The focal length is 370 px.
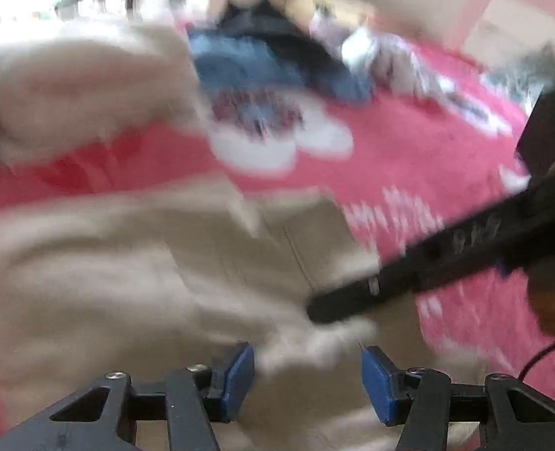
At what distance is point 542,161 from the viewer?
161 mm

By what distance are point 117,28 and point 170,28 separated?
56 mm

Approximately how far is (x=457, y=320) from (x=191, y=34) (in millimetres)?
639

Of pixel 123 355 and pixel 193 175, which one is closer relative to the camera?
pixel 123 355

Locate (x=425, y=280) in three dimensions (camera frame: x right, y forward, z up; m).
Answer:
(0.057, 0.136, -0.021)

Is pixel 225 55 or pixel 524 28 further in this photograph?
pixel 524 28

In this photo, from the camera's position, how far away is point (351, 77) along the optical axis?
57.7 centimetres

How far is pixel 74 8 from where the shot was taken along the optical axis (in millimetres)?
1657

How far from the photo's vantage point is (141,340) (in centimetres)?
16.2

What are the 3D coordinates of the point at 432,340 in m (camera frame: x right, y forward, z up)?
(0.113, 0.245, -0.082)

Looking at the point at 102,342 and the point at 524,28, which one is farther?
the point at 524,28

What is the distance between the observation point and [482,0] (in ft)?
3.892

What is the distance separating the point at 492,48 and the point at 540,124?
4.799 feet

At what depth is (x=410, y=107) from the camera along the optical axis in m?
0.627

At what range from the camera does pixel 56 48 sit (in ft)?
0.862

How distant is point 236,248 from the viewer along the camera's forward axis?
0.203 metres

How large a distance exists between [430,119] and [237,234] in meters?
0.537

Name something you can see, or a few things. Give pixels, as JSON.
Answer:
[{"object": "trousers", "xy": [134, 288]}]
